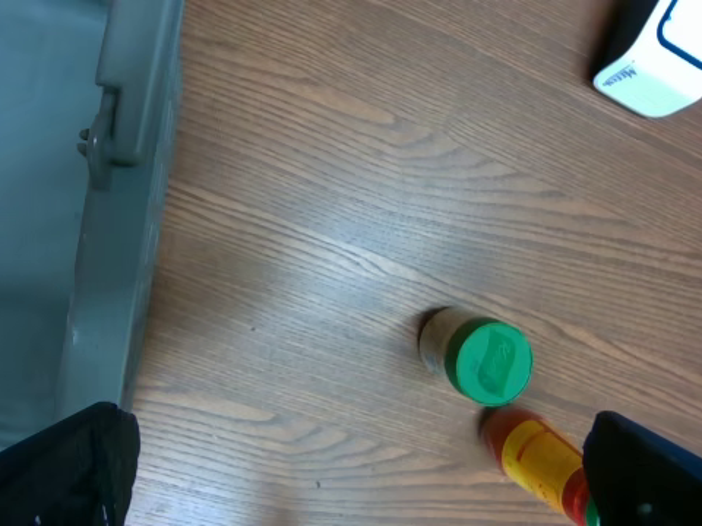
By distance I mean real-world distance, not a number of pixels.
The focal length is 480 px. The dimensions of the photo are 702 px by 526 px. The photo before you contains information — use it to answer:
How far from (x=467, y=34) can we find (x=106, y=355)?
399 mm

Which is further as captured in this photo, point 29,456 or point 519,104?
point 519,104

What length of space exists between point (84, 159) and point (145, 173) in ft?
0.60

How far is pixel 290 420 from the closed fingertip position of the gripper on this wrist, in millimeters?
345

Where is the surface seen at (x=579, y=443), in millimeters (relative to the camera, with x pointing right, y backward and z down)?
(235, -480, 185)

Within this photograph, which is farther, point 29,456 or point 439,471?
point 439,471

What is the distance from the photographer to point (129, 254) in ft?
0.77

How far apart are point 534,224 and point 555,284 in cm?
6.4

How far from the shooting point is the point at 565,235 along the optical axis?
46.6 cm

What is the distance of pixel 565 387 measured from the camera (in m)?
0.47

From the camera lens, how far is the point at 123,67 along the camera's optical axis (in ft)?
0.67

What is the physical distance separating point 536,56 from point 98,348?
444mm

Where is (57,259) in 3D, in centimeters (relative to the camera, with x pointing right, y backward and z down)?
(-22.9, -37.1, -0.3)

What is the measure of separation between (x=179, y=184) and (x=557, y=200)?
0.35 m

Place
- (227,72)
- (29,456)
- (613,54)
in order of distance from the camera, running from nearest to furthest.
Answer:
(29,456) < (227,72) < (613,54)

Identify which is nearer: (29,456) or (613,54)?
(29,456)

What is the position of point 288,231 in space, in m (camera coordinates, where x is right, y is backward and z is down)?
(-0.053, -0.411, -0.027)

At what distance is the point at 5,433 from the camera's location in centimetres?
36.7

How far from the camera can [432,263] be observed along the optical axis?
439 millimetres

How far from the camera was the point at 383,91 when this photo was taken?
1.388 ft

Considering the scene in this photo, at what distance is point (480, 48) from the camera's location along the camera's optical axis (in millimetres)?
440

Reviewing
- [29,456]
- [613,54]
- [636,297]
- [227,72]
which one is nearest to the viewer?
[29,456]

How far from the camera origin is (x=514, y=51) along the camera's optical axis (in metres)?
0.45

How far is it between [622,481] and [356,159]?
36.5 cm

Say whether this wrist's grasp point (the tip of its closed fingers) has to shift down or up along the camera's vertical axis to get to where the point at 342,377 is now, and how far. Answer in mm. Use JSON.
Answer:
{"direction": "down", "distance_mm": 69}

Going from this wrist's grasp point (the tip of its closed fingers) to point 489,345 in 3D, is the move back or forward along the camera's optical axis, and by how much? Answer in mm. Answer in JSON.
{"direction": "forward", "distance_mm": 267}

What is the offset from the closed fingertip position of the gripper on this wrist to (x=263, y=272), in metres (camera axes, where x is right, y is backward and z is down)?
(-0.075, -0.314, -0.026)
